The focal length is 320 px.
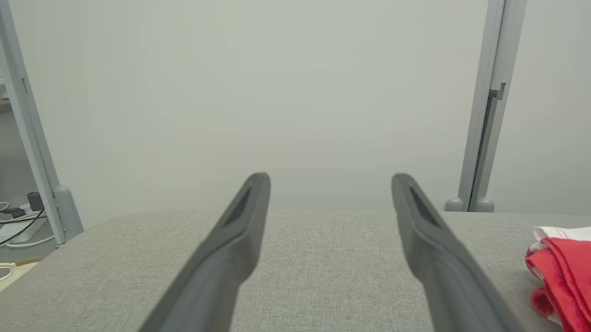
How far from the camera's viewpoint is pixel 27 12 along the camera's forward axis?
72.1cm

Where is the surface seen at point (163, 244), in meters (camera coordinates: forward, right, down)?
(0.416, -0.159, 0.096)

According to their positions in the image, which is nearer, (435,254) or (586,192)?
(435,254)

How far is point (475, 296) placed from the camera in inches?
2.39

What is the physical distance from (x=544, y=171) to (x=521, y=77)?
229 mm

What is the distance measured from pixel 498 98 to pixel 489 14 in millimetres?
168

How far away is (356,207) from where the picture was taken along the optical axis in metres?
0.767

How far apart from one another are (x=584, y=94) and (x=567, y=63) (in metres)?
0.081

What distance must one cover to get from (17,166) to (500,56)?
2.133 meters

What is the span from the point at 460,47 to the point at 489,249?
1.414 ft

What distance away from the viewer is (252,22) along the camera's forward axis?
0.650 metres

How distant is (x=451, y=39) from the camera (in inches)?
23.28

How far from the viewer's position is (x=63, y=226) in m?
0.963

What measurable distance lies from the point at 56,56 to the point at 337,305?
0.809 m

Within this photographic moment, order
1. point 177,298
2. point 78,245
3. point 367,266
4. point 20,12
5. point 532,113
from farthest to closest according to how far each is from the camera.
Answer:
1. point 20,12
2. point 532,113
3. point 78,245
4. point 367,266
5. point 177,298

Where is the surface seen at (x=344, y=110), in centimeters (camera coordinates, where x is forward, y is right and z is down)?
(68.6, 10.6, -11.9)

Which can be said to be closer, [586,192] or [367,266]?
[367,266]

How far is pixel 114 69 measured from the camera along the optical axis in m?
0.740

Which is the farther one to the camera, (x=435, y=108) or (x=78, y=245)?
(x=435, y=108)

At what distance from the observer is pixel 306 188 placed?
0.775 metres

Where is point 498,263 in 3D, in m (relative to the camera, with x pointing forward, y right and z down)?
(0.310, 0.210, 0.102)

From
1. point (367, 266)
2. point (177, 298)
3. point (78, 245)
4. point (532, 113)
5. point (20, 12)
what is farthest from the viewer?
point (20, 12)

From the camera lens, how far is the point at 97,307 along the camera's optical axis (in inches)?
12.59
